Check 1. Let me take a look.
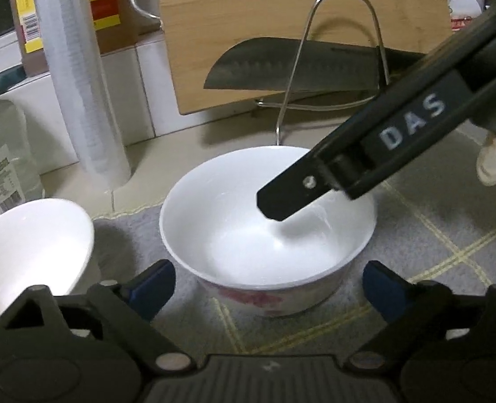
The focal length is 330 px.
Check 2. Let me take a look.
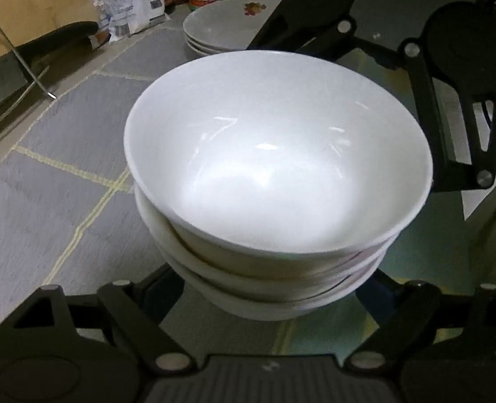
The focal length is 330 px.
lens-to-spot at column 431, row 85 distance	12.0 centimetres
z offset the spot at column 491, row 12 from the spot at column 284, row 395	4.7 centimetres
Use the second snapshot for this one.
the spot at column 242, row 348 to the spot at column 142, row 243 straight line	9.3 centimetres
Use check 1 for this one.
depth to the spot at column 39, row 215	18.5 centimetres
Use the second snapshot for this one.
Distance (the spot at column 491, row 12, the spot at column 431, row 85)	5.0 centimetres
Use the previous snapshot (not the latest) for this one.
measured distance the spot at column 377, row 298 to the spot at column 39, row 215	20.0 centimetres
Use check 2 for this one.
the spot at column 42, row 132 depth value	29.6 centimetres
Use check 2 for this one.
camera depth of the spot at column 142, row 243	20.5 centimetres
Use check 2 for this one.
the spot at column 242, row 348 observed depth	15.7 centimetres
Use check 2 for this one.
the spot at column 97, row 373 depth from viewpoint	5.5 centimetres
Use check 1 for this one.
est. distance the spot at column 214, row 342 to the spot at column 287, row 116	27.1 centimetres
